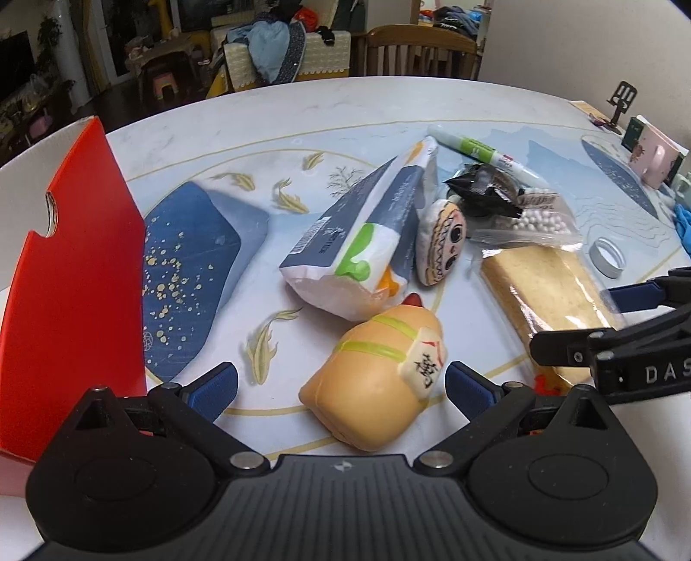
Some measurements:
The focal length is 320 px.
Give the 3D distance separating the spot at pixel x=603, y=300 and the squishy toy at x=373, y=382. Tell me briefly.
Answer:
Straight line: 17.9 cm.
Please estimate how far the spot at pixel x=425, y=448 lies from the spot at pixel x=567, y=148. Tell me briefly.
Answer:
Just about 46.4 cm.
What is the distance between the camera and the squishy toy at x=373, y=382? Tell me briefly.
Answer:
Depth: 11.9 cm.
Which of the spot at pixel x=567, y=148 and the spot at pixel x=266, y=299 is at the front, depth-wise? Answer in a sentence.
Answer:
The spot at pixel x=266, y=299 is nearer the lens.
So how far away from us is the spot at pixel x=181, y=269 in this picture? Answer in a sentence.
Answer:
Its depth is about 20.9 cm.
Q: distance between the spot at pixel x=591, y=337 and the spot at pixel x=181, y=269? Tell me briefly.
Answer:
Somewhere around 24.5 cm.
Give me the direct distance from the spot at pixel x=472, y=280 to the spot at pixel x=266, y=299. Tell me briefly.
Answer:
About 13.6 cm apart.
